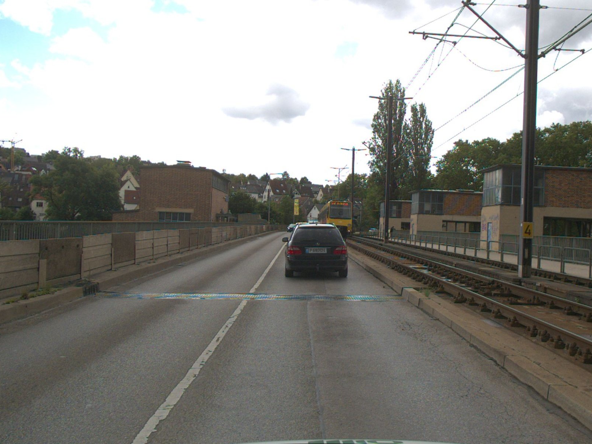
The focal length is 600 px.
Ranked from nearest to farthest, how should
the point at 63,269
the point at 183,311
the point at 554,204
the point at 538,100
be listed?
the point at 183,311 → the point at 63,269 → the point at 538,100 → the point at 554,204

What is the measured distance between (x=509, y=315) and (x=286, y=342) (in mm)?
3894

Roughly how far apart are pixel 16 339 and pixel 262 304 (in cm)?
432

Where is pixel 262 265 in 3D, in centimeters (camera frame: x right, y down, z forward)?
(-118, 146, 2107)

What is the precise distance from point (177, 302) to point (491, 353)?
606cm

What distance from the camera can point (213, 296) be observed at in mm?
12147

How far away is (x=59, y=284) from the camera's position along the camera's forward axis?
38.0 ft

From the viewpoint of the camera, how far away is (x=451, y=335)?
799 cm

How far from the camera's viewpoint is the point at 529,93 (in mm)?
14768

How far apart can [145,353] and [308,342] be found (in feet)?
6.48

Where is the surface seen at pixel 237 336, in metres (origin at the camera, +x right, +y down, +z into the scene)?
(-0.75, 1.41, 7.79)

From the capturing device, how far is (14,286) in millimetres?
10146

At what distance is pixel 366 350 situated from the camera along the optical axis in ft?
23.0

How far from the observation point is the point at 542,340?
24.4 feet

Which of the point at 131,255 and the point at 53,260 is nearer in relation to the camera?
the point at 53,260

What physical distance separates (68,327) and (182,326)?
1.54 meters

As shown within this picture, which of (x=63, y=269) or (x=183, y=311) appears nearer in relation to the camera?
(x=183, y=311)

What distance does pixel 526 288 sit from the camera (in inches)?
491

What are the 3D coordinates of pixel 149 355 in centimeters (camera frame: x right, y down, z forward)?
(-161, 140, 667)

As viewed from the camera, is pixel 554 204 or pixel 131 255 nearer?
pixel 131 255

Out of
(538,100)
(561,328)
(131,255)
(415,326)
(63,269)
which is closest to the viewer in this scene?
(561,328)

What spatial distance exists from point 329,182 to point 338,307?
56.7 m

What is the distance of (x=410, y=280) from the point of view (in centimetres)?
1411
